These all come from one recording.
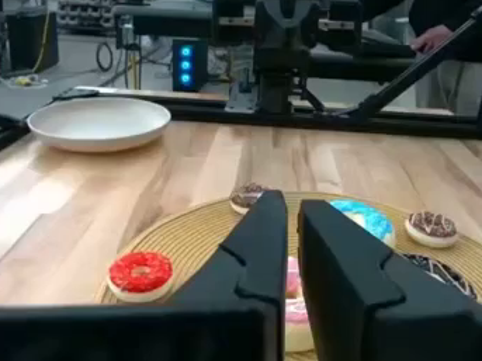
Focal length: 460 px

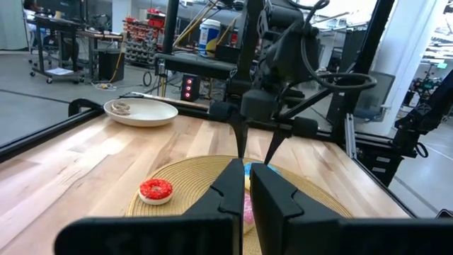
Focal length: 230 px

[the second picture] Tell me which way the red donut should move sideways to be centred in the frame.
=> Right
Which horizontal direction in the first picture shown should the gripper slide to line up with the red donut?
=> Left
